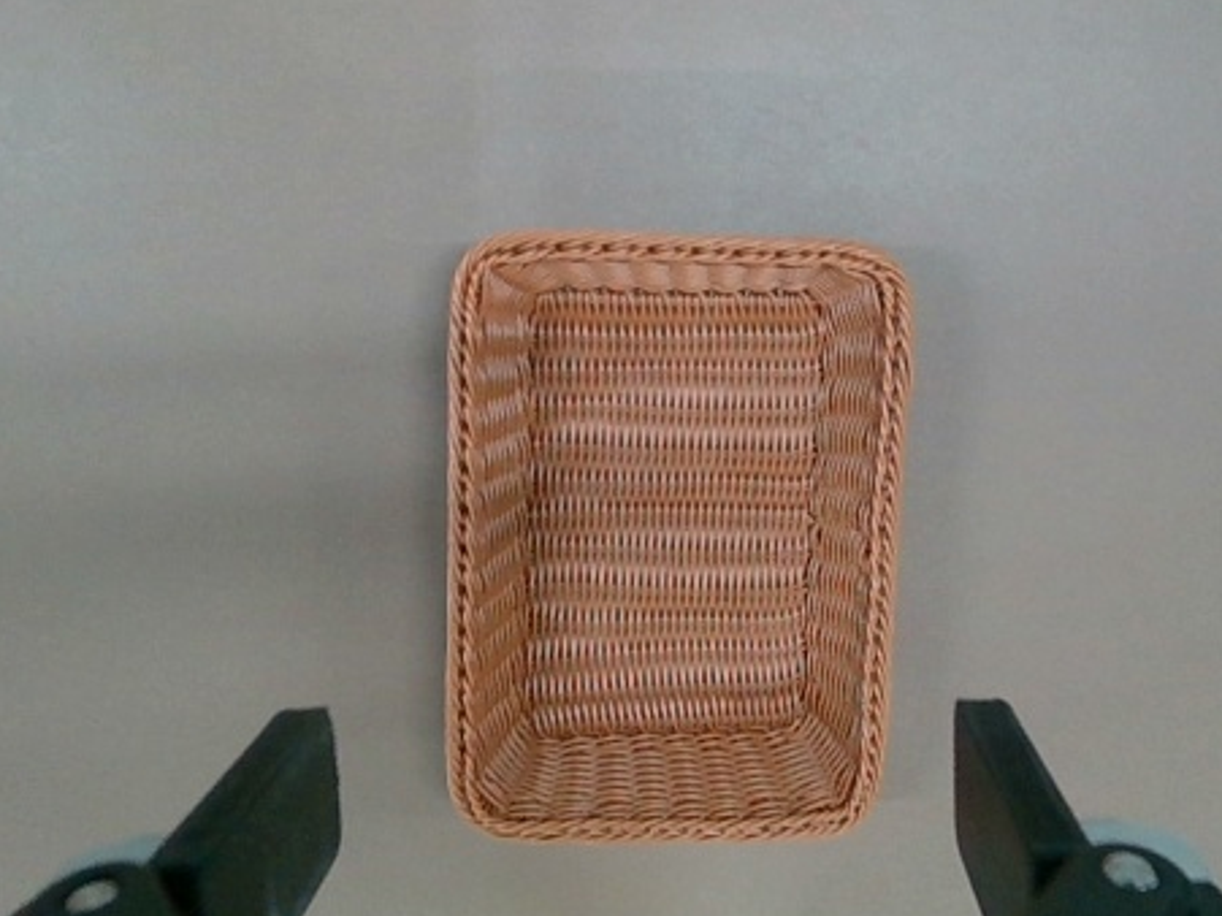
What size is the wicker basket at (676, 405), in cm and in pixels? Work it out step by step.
True size ≈ 33.8 cm
Edge pixels: (676, 837), (681, 241)
Apparent size = √((681 - 676)² + (837 - 241)²) = 596 px
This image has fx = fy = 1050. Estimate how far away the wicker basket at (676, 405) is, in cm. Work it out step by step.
Distance from the camera = focal length · true size / apparent size = 1050 · 33.8 / 596 = 59.5 cm
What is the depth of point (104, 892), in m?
0.103
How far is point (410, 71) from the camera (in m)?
0.587
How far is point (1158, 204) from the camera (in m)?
0.620
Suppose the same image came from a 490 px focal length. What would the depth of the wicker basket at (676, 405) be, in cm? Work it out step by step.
Distance from the camera = focal length · true size / apparent size = 490 · 33.8 / 596 = 27.8 cm
